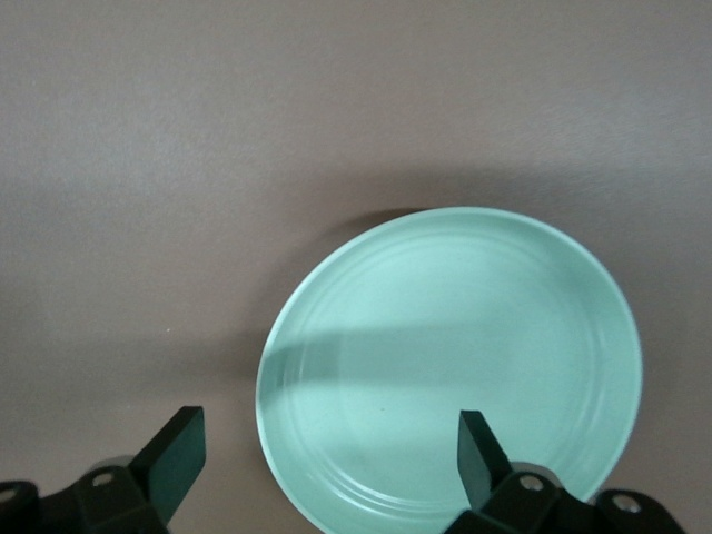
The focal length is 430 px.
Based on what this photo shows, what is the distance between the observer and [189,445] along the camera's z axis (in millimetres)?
137

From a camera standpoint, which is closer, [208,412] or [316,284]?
[316,284]

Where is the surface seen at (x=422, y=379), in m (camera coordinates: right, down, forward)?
(0.035, 0.060, 0.240)

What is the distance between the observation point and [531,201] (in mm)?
228

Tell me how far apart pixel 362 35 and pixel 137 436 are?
24.5 cm

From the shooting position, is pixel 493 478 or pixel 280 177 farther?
pixel 280 177

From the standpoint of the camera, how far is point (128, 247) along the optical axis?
21.9 cm

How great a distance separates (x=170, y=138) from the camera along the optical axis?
209 mm

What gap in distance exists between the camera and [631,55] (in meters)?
0.215

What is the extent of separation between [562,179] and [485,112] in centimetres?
5.5

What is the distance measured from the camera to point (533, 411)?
0.246 meters

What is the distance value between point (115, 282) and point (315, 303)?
105 millimetres

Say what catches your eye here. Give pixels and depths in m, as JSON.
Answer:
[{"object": "mint-green plate", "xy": [467, 335], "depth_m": 0.236}]

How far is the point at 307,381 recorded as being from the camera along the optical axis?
0.759ft

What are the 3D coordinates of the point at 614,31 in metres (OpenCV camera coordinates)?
(0.127, -0.119, 0.212)

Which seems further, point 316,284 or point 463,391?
point 463,391

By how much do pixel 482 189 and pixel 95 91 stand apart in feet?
0.641

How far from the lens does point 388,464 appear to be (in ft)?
0.817
